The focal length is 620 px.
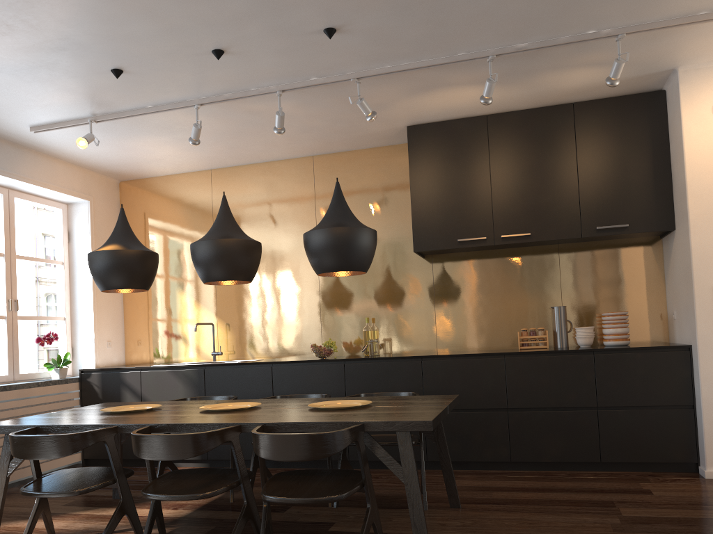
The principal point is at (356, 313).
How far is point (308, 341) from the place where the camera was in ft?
19.0

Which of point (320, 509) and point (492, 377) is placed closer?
point (320, 509)

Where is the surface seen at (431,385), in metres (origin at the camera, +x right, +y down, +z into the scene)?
(0.58, 0.56, 4.76)

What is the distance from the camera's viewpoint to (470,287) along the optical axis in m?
5.39

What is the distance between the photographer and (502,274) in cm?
532

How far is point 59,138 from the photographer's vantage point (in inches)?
197

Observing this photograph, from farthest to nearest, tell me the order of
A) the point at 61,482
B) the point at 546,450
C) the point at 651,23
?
the point at 546,450 → the point at 651,23 → the point at 61,482

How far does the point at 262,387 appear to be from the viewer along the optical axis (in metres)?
5.13

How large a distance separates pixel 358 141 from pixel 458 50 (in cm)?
178

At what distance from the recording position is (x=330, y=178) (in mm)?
5760

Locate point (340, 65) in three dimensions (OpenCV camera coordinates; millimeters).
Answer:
(-99, -1577, 3907)

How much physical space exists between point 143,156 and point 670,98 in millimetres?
4343

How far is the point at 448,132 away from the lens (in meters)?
5.00

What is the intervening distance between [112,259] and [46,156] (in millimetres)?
2479

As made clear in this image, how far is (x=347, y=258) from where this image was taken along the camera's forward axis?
10.7 feet

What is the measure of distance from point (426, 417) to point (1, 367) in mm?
27076

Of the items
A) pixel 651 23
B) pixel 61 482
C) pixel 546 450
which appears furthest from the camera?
pixel 546 450

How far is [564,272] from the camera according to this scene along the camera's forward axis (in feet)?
17.0

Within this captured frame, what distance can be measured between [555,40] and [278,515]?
332 cm

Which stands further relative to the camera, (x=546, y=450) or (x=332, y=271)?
(x=546, y=450)

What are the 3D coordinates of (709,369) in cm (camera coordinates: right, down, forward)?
(236, 38, 411)

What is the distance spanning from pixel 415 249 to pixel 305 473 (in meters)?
2.55

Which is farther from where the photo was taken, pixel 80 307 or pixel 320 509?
pixel 80 307
